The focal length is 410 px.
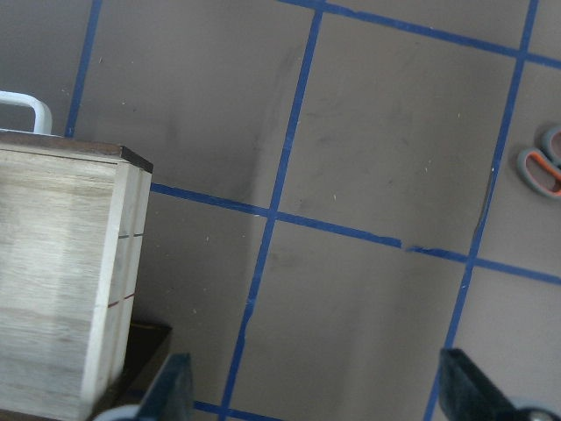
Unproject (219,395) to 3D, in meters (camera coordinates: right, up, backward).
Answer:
(-0.073, -0.214, -0.476)

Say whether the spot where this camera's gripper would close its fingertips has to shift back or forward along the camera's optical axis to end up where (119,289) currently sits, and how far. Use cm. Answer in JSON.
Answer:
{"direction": "forward", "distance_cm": 16.3}

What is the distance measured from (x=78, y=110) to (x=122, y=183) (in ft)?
0.67

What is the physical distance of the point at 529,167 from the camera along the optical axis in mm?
464

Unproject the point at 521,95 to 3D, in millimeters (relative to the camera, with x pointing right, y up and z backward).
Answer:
(272, 132, -458)

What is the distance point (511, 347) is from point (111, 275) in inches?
17.62

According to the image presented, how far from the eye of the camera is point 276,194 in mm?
463

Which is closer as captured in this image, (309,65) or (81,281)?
(81,281)

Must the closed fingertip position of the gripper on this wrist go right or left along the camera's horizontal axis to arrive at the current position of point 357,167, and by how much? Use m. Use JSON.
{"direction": "right", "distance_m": 0.074}

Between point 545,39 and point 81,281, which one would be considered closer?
point 81,281

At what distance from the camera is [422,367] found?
0.48 meters

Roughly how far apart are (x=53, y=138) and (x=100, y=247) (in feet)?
0.34

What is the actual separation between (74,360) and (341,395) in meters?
0.29

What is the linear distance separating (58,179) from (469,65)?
0.44 metres

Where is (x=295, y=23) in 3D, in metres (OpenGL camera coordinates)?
(0.016, 0.209, -0.451)

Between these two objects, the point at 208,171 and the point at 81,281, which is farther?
the point at 208,171

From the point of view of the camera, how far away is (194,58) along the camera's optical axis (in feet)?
1.48

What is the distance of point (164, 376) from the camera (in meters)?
0.13

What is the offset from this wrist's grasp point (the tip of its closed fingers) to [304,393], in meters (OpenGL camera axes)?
(0.015, -0.155, -0.317)

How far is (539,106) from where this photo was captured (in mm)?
459

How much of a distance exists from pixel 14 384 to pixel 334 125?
1.289 ft

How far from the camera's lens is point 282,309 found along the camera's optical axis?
47.1 centimetres

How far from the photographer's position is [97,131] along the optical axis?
456 millimetres

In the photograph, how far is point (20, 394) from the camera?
34.2 centimetres

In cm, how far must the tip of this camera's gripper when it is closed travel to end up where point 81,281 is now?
26.2
